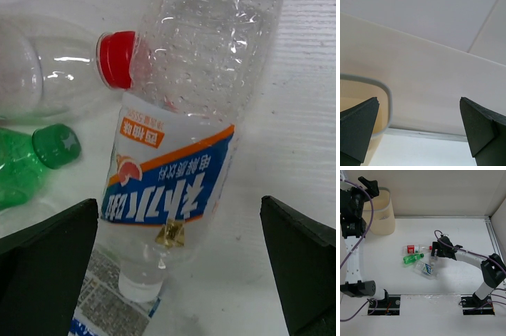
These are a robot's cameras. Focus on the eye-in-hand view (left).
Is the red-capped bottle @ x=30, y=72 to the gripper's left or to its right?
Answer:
left
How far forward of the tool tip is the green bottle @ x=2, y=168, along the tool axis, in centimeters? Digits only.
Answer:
4.6
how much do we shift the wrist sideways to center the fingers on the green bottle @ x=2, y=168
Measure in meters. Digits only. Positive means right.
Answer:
-0.127
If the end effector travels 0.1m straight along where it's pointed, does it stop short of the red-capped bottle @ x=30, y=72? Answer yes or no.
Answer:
No.
